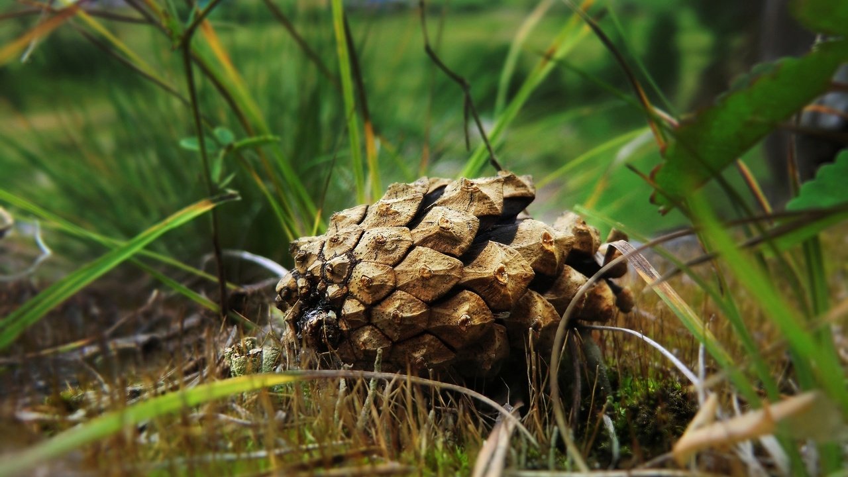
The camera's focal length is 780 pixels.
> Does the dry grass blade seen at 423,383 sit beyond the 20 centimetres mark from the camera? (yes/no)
no
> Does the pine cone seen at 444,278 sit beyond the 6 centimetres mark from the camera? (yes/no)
yes
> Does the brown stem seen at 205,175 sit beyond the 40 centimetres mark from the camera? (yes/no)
no
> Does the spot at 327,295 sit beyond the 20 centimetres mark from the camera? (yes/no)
no
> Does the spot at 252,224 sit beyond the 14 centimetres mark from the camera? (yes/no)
yes
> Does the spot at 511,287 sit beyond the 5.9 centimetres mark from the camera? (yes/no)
yes
